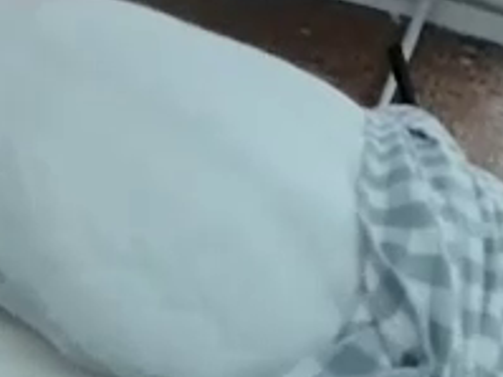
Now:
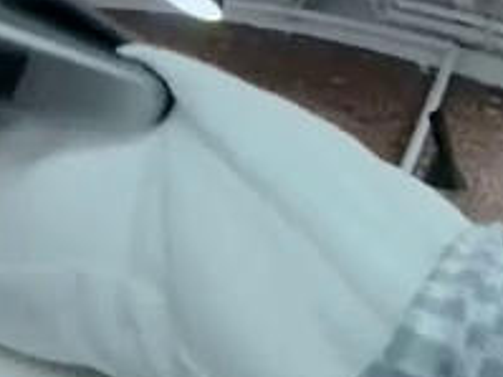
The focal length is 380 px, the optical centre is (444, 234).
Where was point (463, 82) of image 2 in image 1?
[436, 31]
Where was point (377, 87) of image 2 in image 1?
[348, 38]
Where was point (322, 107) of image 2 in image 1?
[291, 60]
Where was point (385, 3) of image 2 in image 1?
out of view
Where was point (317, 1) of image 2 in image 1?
out of view
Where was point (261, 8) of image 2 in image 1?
out of view
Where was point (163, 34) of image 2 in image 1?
out of view
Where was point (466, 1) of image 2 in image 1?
out of view
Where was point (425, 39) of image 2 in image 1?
out of view
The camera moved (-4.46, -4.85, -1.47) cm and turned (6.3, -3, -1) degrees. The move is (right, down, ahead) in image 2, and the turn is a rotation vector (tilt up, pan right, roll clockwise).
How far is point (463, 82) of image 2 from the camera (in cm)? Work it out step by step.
In image 1: (436, 31)
Lens distortion: too large to triangulate
Depth by eye ≈ 319.9 cm
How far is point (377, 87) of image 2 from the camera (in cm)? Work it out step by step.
In image 1: (348, 38)
Lens distortion: too large to triangulate
Depth by eye ≈ 327.7 cm
